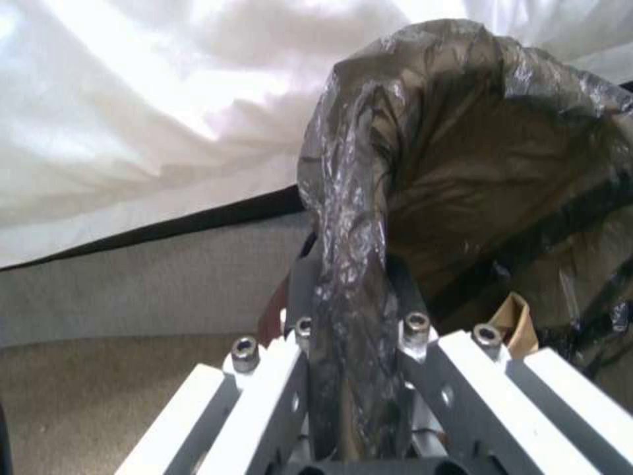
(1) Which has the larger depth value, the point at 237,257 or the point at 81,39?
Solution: The point at 237,257
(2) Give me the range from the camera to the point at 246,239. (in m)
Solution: Around 0.362 meters
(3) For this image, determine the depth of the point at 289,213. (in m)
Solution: Around 0.349 meters
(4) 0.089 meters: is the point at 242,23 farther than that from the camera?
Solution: Yes
